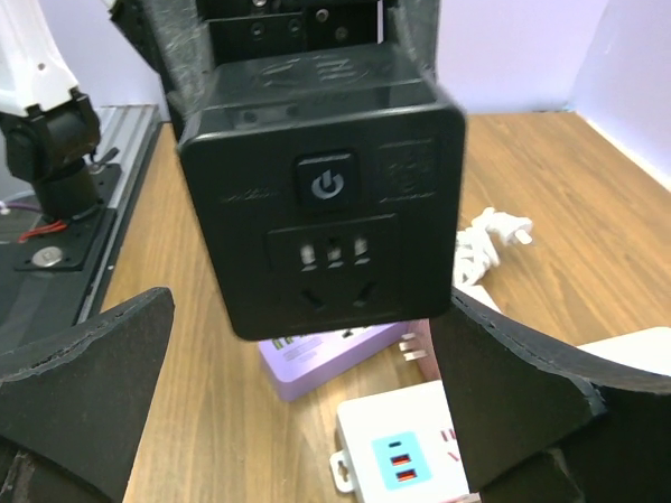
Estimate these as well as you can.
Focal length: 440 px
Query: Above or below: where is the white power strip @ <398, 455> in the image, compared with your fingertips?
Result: below
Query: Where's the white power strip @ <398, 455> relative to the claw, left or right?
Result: right
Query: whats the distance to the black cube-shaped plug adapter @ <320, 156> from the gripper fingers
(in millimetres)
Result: approx. 70 mm
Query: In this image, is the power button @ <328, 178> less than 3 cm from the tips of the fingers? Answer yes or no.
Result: no
